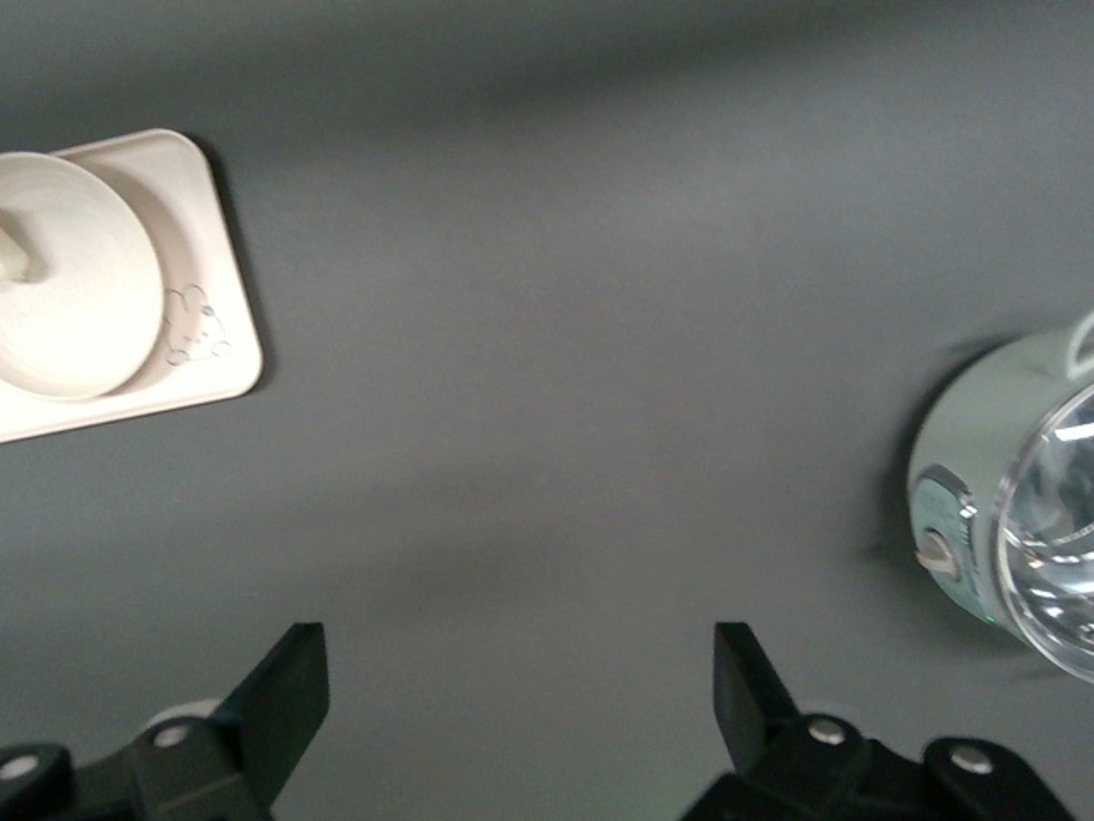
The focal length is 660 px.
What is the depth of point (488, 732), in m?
0.640
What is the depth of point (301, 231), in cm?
54.7
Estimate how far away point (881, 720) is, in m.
0.621
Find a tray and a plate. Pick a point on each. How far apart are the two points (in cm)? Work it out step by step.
Tray: pixel (207, 342), depth ~ 56.9 cm
Plate: pixel (69, 283), depth ~ 56.4 cm
Offset across the image ~ 12.8 cm
Depth offset = 56.9 - 56.4 = 0.5 cm
Total distance = sqrt(offset across the image**2 + depth offset**2) = sqrt(12.8**2 + 0.5**2) = 12.8 cm
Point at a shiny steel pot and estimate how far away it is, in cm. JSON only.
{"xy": [1026, 515], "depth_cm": 54.8}
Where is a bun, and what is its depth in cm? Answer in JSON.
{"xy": [9, 257], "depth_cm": 55.6}
